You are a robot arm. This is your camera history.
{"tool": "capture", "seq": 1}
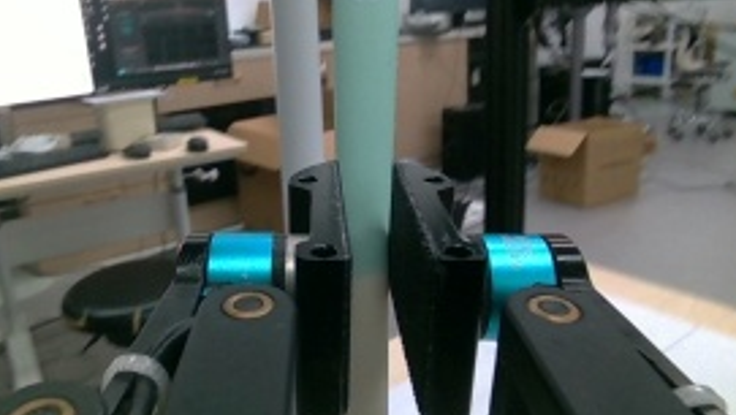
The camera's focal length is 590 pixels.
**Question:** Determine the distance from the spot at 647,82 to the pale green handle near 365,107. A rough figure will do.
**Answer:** 543 cm

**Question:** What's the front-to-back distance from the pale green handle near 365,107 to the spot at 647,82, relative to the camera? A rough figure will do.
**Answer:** 484 cm

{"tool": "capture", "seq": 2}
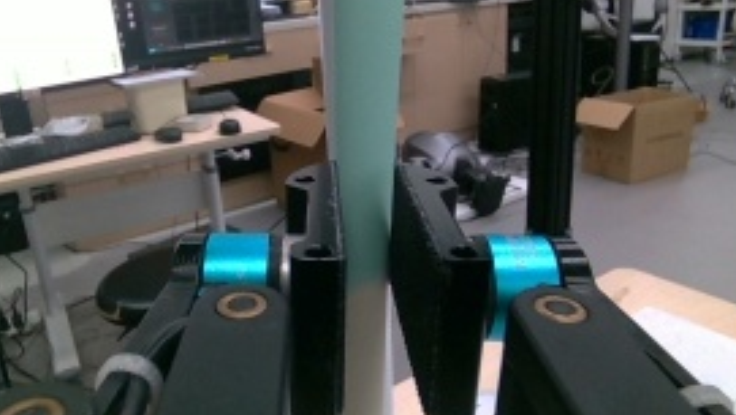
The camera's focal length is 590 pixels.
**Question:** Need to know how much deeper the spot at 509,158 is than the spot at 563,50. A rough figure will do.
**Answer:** 166 cm

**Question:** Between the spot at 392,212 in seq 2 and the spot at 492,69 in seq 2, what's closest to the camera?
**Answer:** the spot at 392,212 in seq 2

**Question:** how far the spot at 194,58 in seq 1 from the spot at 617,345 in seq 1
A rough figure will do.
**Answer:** 199 cm

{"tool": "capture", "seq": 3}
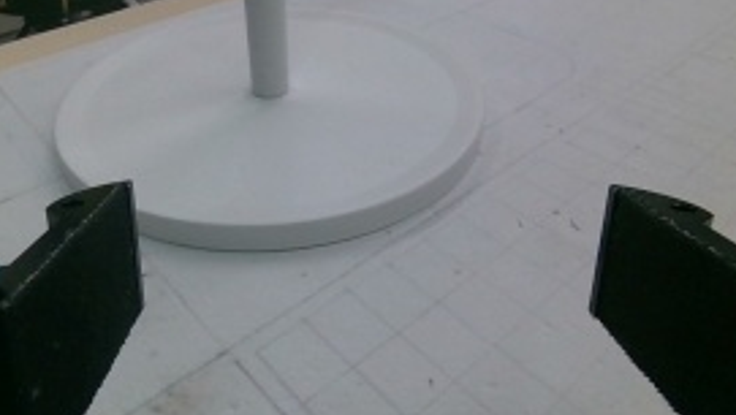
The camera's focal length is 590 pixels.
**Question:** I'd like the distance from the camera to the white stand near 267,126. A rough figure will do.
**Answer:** 27 cm

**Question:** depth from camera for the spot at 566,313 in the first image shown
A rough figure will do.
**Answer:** 7 cm

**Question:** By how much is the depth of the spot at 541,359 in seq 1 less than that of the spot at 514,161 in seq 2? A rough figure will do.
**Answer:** 295 cm

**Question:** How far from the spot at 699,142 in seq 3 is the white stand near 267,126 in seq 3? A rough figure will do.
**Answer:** 20 cm

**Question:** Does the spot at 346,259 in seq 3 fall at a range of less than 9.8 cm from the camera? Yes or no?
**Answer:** no

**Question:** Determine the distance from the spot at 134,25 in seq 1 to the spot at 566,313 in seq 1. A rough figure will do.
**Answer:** 193 cm

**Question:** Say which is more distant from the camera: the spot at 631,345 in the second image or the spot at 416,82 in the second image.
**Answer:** the spot at 416,82 in the second image

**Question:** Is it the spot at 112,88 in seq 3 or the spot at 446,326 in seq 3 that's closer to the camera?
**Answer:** the spot at 446,326 in seq 3

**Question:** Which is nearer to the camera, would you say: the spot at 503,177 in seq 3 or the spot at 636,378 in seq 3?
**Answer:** the spot at 636,378 in seq 3

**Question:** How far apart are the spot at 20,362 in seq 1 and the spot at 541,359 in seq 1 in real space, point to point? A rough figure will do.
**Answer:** 193 cm

